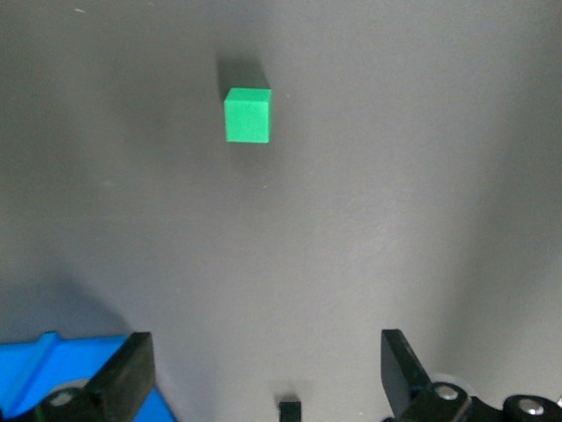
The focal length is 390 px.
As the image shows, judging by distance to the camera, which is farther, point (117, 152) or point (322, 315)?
point (322, 315)

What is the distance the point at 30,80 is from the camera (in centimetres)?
34.3

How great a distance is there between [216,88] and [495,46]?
23.4 cm

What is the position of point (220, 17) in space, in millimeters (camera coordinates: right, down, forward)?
(-48, -153, 307)

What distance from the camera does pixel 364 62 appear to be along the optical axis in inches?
12.66

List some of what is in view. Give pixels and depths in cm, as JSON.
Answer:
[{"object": "black cube", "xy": [290, 412], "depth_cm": 60.9}, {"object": "green cube", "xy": [247, 115], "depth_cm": 31.7}]

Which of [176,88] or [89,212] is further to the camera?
[89,212]

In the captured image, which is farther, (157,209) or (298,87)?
(157,209)

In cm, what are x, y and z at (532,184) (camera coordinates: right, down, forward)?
(24.8, -2.6, 37.3)

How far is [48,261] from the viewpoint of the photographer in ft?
1.520

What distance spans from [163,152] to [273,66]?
0.442 feet

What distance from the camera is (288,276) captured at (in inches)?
18.04

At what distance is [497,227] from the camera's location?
40.5cm

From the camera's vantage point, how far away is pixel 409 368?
0.118m

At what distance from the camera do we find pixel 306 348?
0.532 meters

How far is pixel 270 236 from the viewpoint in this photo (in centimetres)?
42.7

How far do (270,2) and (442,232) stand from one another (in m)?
0.283

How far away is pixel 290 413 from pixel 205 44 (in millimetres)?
543
